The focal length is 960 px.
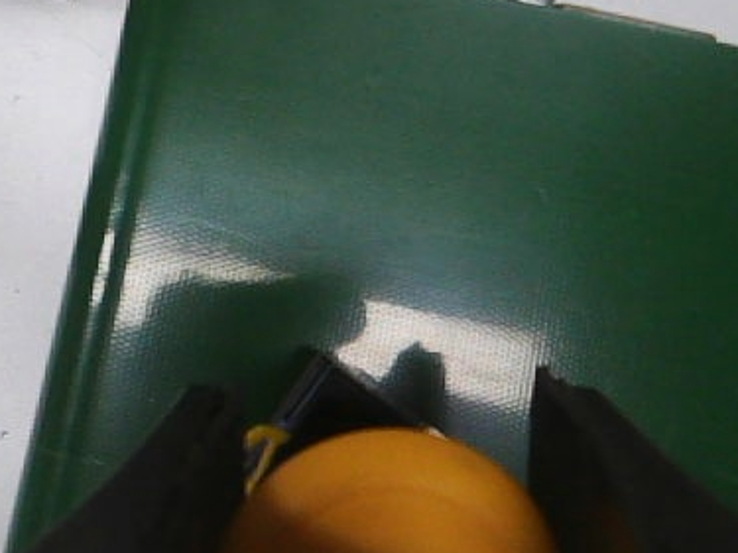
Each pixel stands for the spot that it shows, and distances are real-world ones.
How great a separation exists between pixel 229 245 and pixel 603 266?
0.070 meters

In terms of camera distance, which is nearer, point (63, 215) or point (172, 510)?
point (172, 510)

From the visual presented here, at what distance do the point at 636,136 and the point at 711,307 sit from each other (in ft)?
0.117

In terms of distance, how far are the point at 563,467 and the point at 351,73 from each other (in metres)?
0.092

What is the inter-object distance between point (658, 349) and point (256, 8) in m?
0.099

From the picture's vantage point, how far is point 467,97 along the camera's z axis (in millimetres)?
181

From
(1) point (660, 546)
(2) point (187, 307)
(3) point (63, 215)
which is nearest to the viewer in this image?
(1) point (660, 546)

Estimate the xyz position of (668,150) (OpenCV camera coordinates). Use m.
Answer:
(0.057, -0.024, 0.184)

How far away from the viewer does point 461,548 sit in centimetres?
10.4

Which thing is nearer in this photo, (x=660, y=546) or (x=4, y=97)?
(x=660, y=546)

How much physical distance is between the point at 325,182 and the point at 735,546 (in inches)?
4.33

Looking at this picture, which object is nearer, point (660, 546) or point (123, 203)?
point (660, 546)

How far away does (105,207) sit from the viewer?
0.582ft

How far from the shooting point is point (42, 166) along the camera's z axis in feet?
0.789

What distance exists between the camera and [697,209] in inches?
7.24

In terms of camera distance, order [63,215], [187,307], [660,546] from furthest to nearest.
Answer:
[63,215]
[187,307]
[660,546]

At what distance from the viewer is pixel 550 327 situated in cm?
18.1

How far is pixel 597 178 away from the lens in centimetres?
18.3

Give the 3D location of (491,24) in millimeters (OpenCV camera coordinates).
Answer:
(23, -48, 182)

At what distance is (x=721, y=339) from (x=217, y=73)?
4.22 inches

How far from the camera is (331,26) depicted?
179 millimetres

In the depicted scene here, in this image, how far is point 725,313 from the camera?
184mm

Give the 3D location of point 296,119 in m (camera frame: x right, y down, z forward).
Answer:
(-0.014, -0.029, 0.179)
